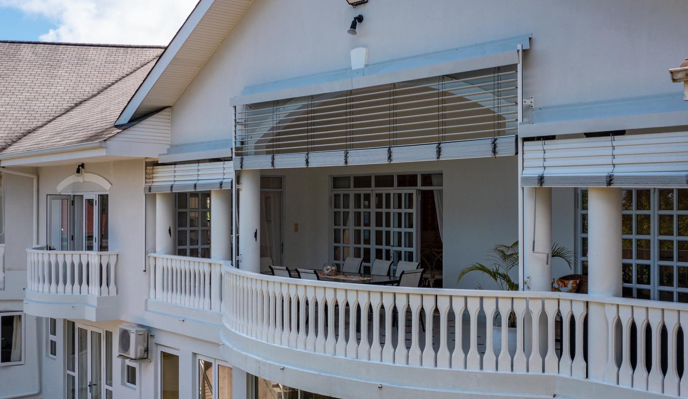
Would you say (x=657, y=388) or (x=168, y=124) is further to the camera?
(x=168, y=124)

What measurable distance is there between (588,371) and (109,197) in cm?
1135

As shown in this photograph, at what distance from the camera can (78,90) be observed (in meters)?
20.7

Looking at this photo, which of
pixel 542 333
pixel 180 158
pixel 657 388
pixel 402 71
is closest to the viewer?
pixel 657 388

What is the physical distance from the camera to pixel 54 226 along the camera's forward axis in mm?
17765

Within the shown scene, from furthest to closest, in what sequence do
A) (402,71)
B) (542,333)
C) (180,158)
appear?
1. (180,158)
2. (402,71)
3. (542,333)

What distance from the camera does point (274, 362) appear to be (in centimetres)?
978

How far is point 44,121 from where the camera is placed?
1904 cm

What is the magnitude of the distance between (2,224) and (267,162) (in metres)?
13.0

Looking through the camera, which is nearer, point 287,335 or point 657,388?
point 657,388

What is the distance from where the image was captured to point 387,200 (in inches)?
549

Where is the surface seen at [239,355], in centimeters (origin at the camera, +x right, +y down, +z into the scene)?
(-147, 220, 1054)

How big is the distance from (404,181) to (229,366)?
4499mm

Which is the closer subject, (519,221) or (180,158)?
(519,221)

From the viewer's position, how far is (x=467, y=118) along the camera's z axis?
8.84 m

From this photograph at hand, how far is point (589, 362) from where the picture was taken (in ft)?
24.4

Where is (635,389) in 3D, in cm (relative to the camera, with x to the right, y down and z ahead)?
(275, 179, 700)

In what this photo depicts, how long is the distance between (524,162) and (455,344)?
2183mm

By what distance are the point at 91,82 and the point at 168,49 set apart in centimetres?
929

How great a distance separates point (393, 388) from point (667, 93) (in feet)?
13.9

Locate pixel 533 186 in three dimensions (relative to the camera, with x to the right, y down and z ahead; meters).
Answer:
(2.07, -0.15, 8.15)

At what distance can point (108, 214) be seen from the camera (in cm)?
1602

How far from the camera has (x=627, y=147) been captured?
24.2ft
